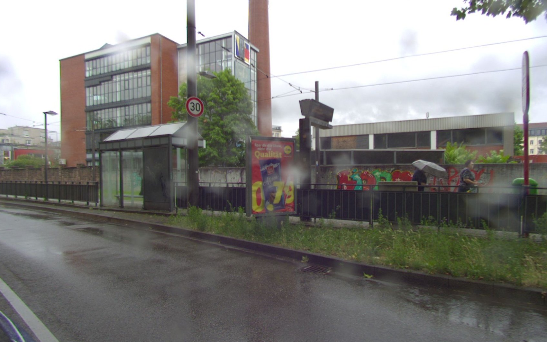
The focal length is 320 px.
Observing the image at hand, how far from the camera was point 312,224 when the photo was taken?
768 cm

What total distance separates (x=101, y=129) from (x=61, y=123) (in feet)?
28.3

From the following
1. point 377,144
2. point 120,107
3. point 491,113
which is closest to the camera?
point 491,113

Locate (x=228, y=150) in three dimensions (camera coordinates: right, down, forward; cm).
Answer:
(-526, -227, 3708)

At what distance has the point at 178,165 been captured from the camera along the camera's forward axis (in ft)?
36.7

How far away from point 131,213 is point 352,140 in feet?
55.8

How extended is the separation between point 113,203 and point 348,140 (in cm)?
1672

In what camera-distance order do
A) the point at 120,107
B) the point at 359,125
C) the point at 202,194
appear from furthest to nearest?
the point at 120,107 → the point at 359,125 → the point at 202,194

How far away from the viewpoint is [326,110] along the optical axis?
916 centimetres

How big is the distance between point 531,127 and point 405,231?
3046 millimetres

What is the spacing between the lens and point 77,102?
44.9 m

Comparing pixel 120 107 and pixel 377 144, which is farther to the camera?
pixel 120 107

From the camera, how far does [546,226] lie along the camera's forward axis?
15.8 feet

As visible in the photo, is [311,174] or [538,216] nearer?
[538,216]

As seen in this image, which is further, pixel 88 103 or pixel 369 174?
pixel 88 103

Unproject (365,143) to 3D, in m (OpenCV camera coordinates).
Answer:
(6.76, -1.99, 23.51)

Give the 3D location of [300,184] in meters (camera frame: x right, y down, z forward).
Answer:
(0.69, 0.35, 8.38)

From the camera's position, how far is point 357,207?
7.69 meters

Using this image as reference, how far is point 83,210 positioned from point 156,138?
4.75 metres

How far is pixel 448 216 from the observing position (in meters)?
6.71

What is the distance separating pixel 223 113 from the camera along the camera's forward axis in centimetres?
3273

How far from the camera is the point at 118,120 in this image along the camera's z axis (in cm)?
4145

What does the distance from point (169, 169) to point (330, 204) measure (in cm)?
575
